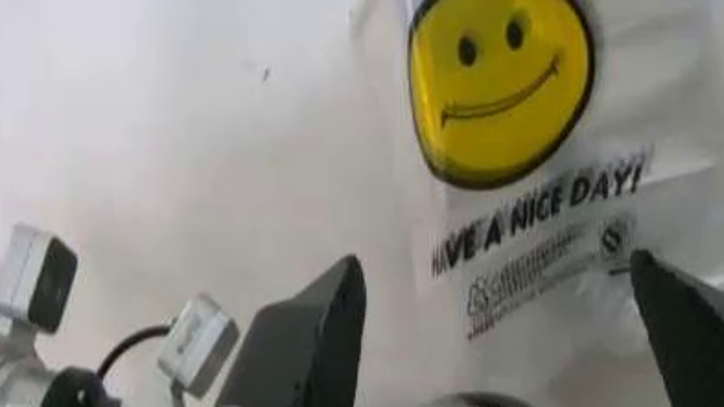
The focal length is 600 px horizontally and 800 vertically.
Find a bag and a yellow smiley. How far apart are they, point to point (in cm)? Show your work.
Bag: pixel (529, 15), depth ≈ 43.8 cm
Yellow smiley: pixel (502, 48), depth ≈ 43.4 cm
Offset in the image plane ≈ 2.9 cm
Depth offset = 43.8 - 43.4 = 0.4 cm
Distance = sqrt(offset in the image plane^2 + depth offset^2) = sqrt(2.9^2 + 0.4^2) = 2.9 cm
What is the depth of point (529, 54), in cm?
44.1
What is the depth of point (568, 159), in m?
0.465
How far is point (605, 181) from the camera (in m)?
0.459
